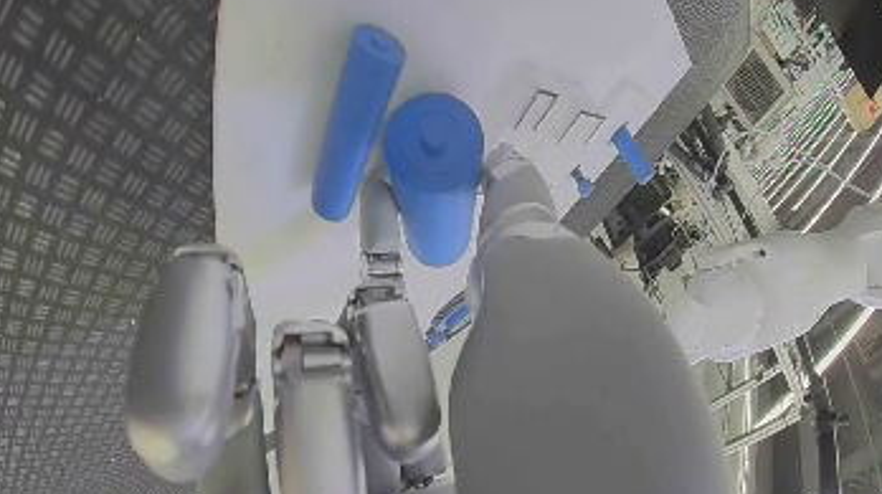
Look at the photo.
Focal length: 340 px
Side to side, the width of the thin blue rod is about 13 mm.
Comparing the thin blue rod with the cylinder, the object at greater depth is the cylinder.
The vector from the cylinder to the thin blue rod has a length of 32 mm.
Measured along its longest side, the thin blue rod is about 48 mm.
